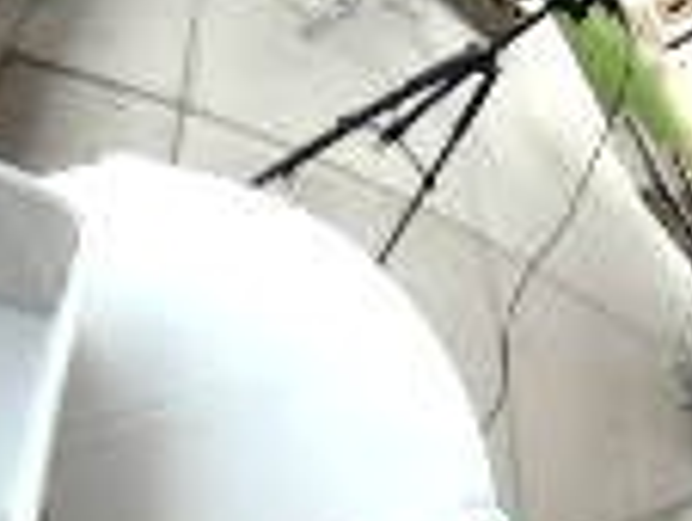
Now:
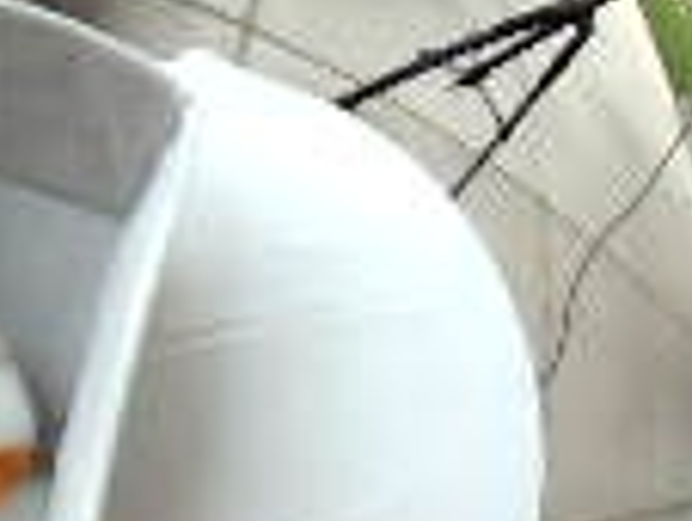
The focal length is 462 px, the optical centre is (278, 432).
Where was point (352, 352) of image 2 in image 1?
[283, 413]
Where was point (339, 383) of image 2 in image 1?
[274, 443]
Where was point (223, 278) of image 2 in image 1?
[152, 360]
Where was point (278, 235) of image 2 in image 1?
[201, 314]
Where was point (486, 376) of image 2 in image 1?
[422, 418]
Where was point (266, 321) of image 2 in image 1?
[196, 395]
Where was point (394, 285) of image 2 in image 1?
[318, 345]
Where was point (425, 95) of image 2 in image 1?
[354, 151]
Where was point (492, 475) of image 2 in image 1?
[442, 510]
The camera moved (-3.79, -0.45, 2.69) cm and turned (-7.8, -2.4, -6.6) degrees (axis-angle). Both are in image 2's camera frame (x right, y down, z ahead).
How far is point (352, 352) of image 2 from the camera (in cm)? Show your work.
Same point in image 1: (283, 413)
Lens distortion: small
Without the rotation = (283, 413) rotated by (7.8, 2.4, 6.6) degrees = (308, 351)
Parallax in x = 308 - 352 = -44 px
Pixels from centre = 308 - 278 = 30 px
Depth = (focal length · move right - pixels from centre · move ahead) / parallax = (462 · (-3.79) - 30 · 2.69) / (-44) = (-1750.98 - 80.7) / (-44) = -1831.68 / (-44) = 41.6 cm
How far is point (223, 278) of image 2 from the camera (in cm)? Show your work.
Same point in image 1: (152, 360)
Lens distortion: small
Without the rotation = (152, 360) rotated by (7.8, 2.4, 6.6) degrees = (182, 282)
Parallax in x = 182 - 223 = -41 px
Pixels from centre = 182 - 278 = -96 px
Depth = (focal length · move right - pixels from centre · move ahead) / parallax = (462 · (-3.79) - (-96) · 2.69) / (-41) = (-1750.98 - (-258.24)) / (-41) = -1492.74 / (-41) = 36.4 cm
